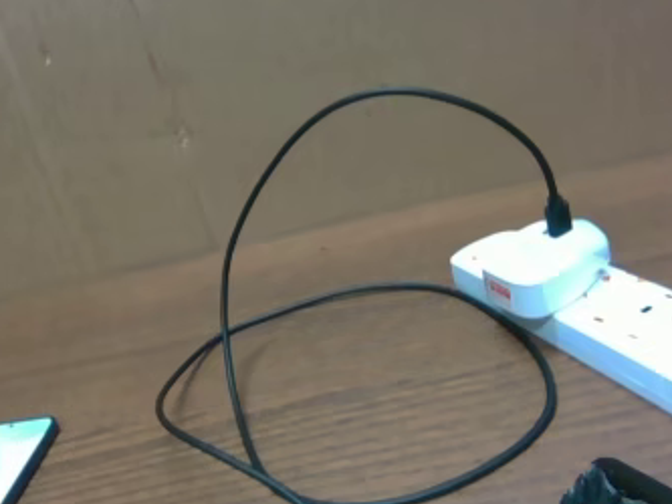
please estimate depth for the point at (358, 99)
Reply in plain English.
The camera sees the point at (358, 99) at a depth of 536 mm.
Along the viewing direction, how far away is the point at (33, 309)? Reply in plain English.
The range from the camera to the point at (33, 309) is 646 mm.
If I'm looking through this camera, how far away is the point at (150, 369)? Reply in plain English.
The estimated depth of the point at (150, 369) from the camera is 487 mm.
